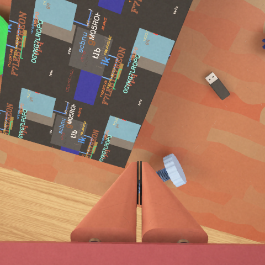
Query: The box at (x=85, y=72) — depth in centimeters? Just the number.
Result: 30.6
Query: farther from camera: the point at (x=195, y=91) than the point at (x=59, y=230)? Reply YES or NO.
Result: NO
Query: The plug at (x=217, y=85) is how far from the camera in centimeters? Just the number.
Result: 36.5
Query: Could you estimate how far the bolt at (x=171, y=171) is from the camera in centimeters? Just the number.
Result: 39.1
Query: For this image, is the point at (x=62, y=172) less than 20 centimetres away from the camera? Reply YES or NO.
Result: NO
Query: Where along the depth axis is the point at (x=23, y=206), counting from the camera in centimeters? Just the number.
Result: 153.6
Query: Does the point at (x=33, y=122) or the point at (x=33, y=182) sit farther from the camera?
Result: point at (x=33, y=182)
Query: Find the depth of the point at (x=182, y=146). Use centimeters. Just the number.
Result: 42.0
